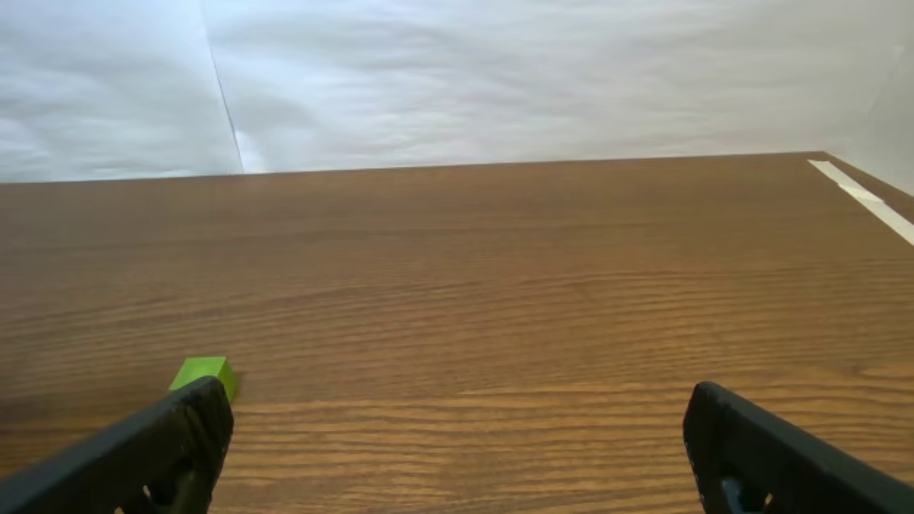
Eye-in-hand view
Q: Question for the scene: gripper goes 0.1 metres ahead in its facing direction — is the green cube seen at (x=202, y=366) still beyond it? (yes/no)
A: yes
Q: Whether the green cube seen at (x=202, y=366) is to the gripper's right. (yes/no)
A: no
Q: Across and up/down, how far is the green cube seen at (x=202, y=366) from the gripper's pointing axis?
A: 0.169 metres left, 0.131 metres down
